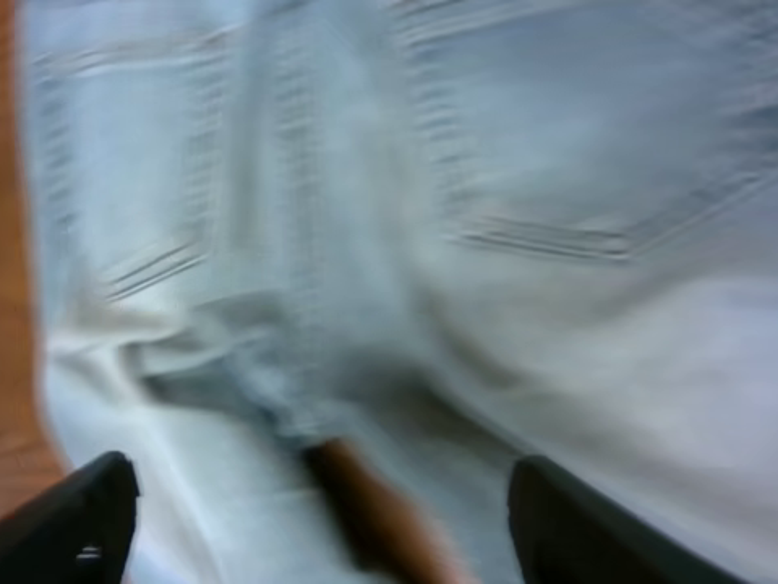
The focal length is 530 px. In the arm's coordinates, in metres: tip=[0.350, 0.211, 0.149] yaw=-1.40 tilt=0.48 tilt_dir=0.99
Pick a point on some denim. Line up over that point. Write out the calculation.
Denim: pixel (440, 227)
Where the gripper would land: (445, 334)
Offset right in the picture ≈ -0.004 m
Offset up in the picture ≈ 0.048 m
Picture right, in the arm's axes = (cos(yaw), sin(yaw)) = (cos(-1.40), sin(-1.40)) = (0.170, -0.985)
Picture up, in the arm's axes = (-sin(yaw), cos(yaw)) = (0.985, 0.170)
Move = offset right * picture right + offset up * picture up = -0.004 * (0.170, -0.985) + 0.048 * (0.985, 0.170) = (0.047, 0.012) m
New position = tip + move = (0.350, 0.211) + (0.047, 0.012) = (0.397, 0.223) m
Distance to move = sqrt(0.047^2 + 0.012^2) = 0.049 m
Lined up to begin with (within 0.02 m)? 0.049 >= 0.02, so no
